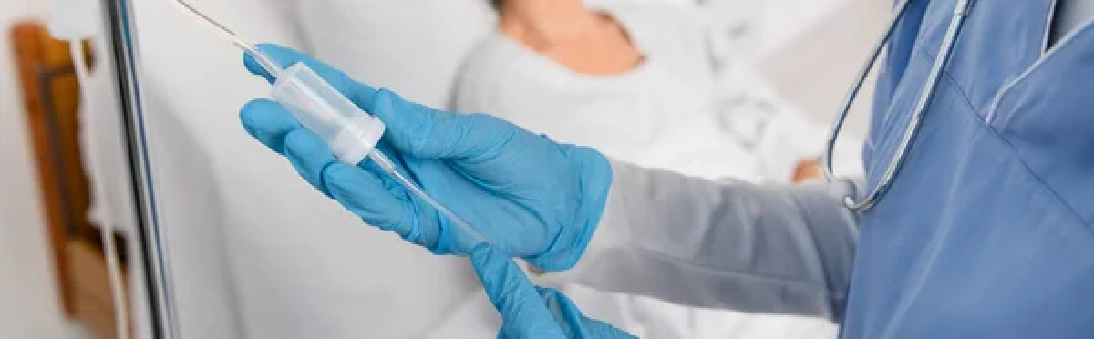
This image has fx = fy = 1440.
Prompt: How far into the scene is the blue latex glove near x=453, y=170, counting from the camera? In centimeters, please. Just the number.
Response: 78.8

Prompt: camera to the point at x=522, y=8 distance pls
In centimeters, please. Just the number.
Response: 96.7

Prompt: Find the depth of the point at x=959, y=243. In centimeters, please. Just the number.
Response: 69.0

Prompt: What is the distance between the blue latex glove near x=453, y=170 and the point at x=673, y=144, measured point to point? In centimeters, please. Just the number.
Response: 31.7

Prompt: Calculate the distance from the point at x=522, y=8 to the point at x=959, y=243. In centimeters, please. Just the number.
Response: 37.8

